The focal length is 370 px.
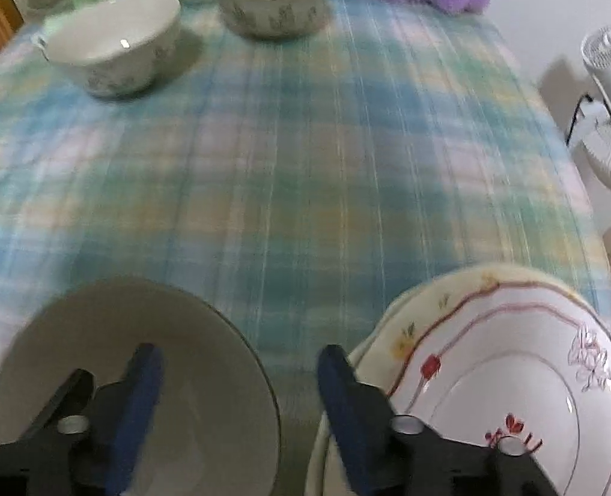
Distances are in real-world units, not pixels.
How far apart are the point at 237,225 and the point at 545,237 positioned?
0.23 metres

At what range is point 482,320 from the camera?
0.16 metres

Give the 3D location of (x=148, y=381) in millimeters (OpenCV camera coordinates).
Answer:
(-40, 35, 87)

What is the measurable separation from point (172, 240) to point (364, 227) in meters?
0.12

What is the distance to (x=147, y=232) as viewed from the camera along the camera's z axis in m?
0.22

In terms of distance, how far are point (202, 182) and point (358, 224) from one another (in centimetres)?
10.7

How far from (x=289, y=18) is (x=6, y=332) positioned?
0.33m

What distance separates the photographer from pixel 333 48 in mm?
323

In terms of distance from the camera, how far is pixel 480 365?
0.548ft

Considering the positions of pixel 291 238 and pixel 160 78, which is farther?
pixel 160 78

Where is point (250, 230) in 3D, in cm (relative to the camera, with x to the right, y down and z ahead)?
(-3.4, -1.1, 22.6)

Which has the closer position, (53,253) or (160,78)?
(53,253)

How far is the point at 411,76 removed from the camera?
0.31 metres

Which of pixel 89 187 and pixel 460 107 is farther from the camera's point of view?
pixel 460 107

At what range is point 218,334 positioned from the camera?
4.86 inches

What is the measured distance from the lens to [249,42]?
321 mm

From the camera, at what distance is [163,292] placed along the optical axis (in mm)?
124
